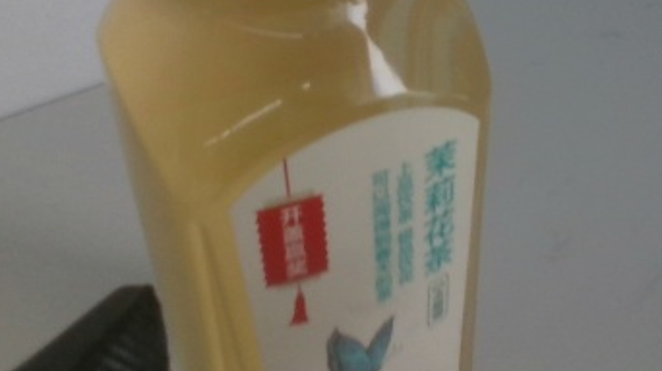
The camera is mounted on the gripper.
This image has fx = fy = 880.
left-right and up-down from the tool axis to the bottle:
0.02 meters to the left; 0.03 meters up
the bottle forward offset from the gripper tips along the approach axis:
0.04 meters
